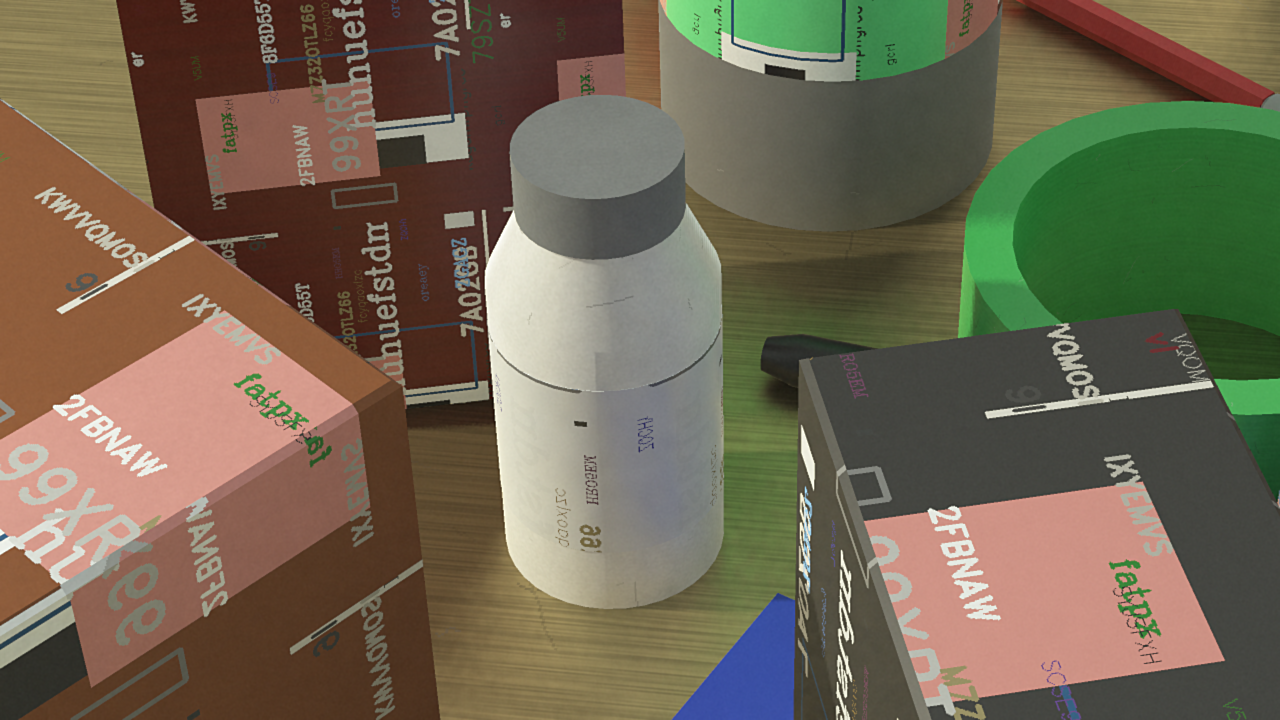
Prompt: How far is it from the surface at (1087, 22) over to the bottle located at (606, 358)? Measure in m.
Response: About 0.222 meters

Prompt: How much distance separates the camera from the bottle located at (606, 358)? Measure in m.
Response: About 0.462 meters

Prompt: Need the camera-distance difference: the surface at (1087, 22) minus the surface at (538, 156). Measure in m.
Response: About 0.180 meters

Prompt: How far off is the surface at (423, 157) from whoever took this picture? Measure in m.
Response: About 0.505 meters

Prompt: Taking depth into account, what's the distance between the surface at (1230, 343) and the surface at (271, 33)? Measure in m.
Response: About 0.210 meters

